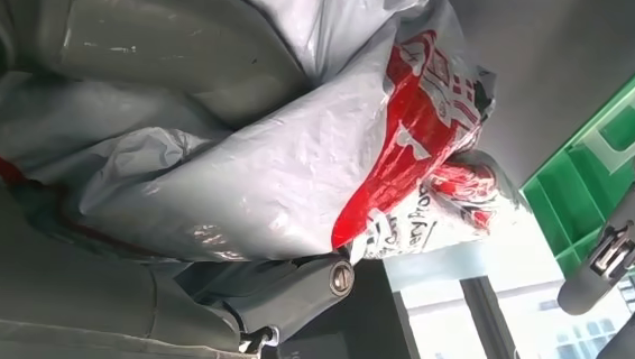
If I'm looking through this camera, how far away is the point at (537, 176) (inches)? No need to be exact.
16 in
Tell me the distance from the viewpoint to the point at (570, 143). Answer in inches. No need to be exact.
14 in
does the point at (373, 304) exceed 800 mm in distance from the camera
no
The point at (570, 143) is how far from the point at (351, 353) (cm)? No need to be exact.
23 cm
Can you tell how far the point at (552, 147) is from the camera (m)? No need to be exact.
0.38 m
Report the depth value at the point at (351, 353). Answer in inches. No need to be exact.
12 in
